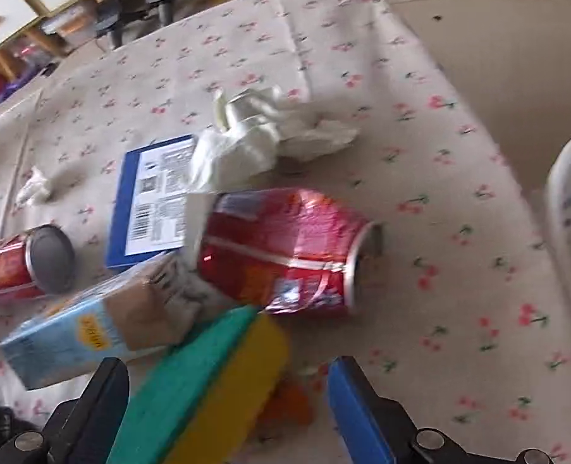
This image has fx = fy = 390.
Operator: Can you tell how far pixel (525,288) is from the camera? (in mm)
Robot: 182
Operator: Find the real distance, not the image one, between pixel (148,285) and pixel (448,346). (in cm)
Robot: 14.7
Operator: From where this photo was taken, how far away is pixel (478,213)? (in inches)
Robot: 8.2
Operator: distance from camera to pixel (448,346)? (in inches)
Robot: 6.9
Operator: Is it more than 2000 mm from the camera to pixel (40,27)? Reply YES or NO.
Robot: NO
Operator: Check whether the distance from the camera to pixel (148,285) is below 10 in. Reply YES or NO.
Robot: YES
